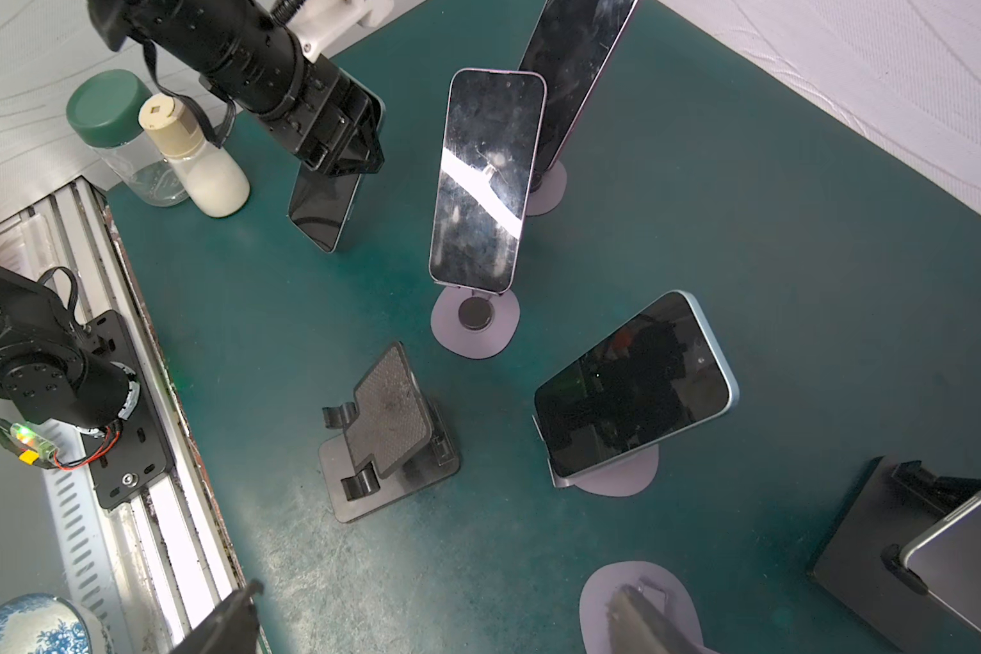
Input: Tell me, which is closer to the gripper's fingertips: the lilac stand at (x=650, y=579) or the blue-edged phone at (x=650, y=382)?
Output: the blue-edged phone
Input: Is the purple stand at (x=484, y=341) horizontally offset to the right of the gripper? Return a boolean.
Output: true
Input: From the camera's perspective, does the black stand at (x=903, y=499) sit right or left of the hand?
Output: right
